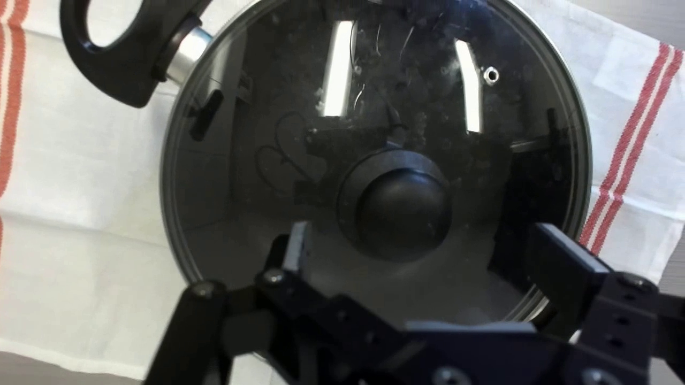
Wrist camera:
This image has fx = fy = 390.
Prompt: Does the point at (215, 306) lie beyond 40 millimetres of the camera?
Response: yep

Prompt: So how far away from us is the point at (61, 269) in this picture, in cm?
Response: Close to 33.9 centimetres.

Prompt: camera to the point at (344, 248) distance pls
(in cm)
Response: 22.1 centimetres or so.

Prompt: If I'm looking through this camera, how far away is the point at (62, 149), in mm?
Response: 317 millimetres from the camera.

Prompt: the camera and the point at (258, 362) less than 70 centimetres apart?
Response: yep

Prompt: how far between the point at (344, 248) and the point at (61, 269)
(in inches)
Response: Just about 10.7 inches.

